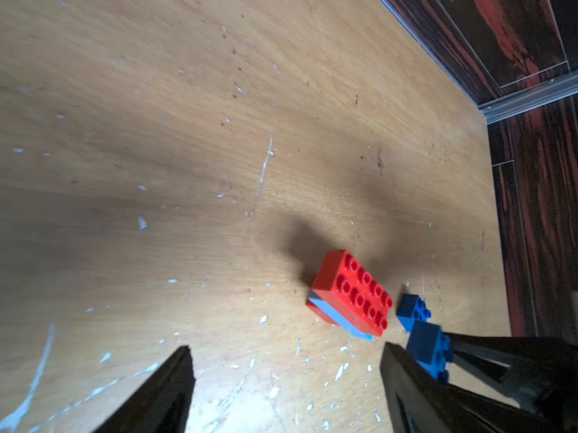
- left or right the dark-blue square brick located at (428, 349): right
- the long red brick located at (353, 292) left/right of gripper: right
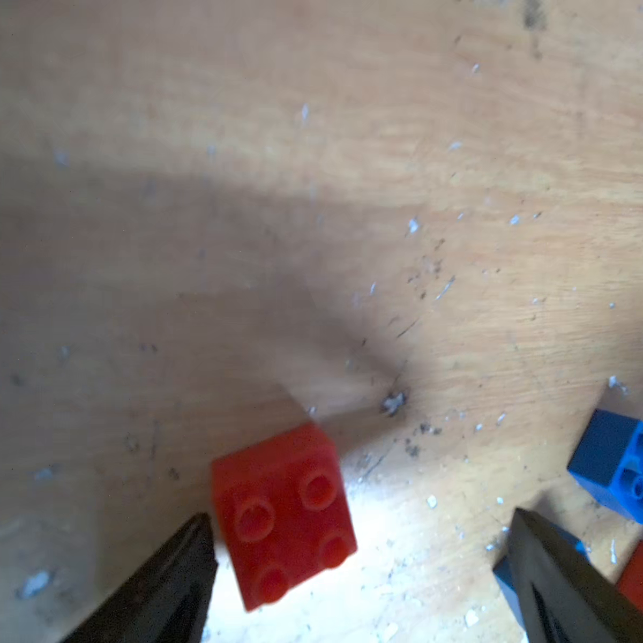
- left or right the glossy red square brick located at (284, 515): left
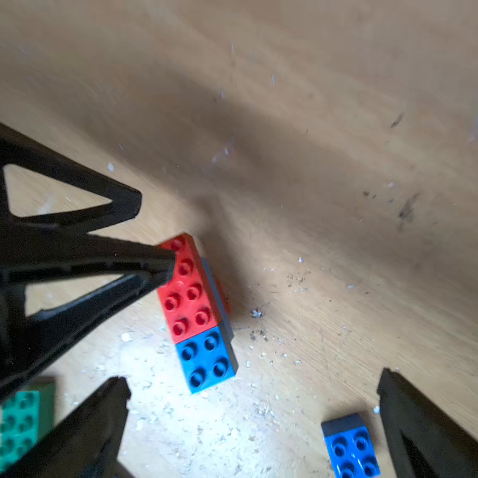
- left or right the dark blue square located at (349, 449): right
